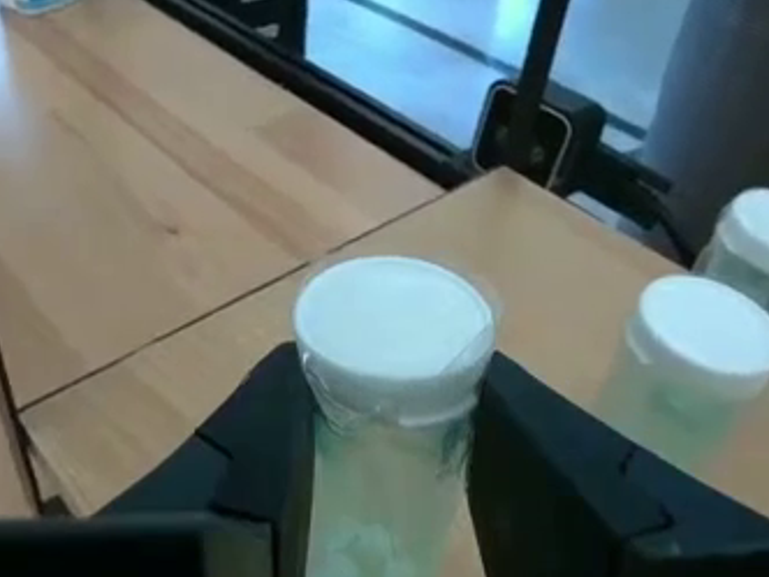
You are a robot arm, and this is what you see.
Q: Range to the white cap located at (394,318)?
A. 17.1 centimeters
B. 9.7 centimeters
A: B.
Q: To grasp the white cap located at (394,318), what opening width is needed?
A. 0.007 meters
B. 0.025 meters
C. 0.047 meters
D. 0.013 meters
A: B.
